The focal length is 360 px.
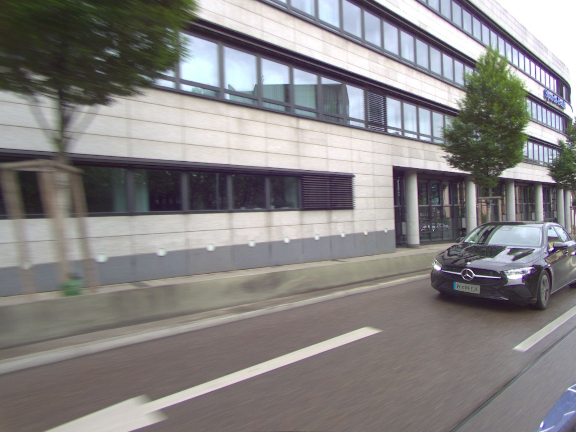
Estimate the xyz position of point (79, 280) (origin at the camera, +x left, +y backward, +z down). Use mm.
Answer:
(5011, -8665, 1486)

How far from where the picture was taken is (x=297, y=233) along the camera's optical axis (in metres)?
13.1

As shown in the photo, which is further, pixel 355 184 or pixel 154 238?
pixel 355 184

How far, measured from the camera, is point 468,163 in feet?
48.7

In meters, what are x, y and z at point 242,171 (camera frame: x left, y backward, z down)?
(1.45, -11.51, -1.39)

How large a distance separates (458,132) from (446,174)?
7.86 metres

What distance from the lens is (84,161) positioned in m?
8.60

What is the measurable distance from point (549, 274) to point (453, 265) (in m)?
1.51

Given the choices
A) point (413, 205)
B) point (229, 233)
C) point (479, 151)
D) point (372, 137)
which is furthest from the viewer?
point (413, 205)

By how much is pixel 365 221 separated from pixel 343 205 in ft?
5.34

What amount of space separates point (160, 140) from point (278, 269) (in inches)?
201

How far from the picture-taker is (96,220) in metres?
8.95

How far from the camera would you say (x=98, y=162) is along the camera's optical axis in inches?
348

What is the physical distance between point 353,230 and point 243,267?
18.3 ft

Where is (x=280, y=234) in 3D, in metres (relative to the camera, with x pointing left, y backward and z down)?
(0.27, -12.62, 0.62)

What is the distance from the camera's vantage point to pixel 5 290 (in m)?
7.77

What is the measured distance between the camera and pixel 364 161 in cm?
1569

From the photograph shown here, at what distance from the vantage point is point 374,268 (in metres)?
8.02

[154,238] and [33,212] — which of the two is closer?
[33,212]

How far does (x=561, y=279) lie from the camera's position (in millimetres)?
6438

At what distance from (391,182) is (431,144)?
14.4 ft

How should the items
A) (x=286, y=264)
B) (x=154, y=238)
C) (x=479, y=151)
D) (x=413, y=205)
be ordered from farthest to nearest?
(x=413, y=205), (x=479, y=151), (x=286, y=264), (x=154, y=238)

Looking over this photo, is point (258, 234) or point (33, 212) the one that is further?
point (258, 234)
